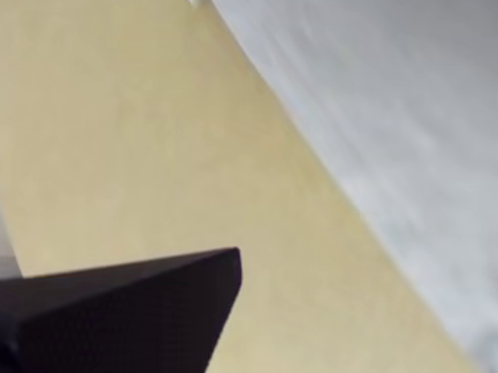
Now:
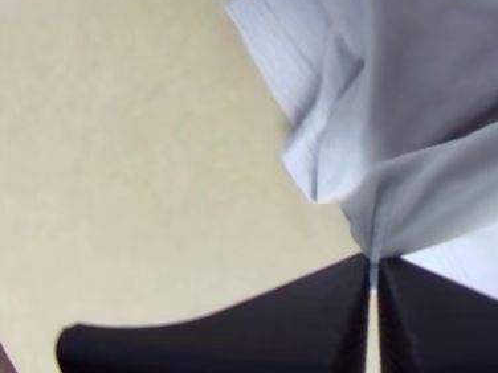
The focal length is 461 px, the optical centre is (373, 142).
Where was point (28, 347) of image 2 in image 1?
[11, 173]
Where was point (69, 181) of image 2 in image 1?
[59, 39]
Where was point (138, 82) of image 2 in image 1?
out of view
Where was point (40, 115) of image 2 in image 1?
[49, 6]
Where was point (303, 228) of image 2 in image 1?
[191, 29]
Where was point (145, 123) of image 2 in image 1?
out of view
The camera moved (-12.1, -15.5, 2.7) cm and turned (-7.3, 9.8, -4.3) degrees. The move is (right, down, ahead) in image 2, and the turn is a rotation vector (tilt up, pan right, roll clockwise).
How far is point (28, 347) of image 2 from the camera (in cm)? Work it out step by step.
In image 1: (11, 173)
Lens distortion: too large to triangulate
Depth by eye ≈ 19.6 cm
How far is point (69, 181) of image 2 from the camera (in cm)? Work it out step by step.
In image 1: (59, 39)
Lens distortion: too large to triangulate
Depth by eye ≈ 20.3 cm
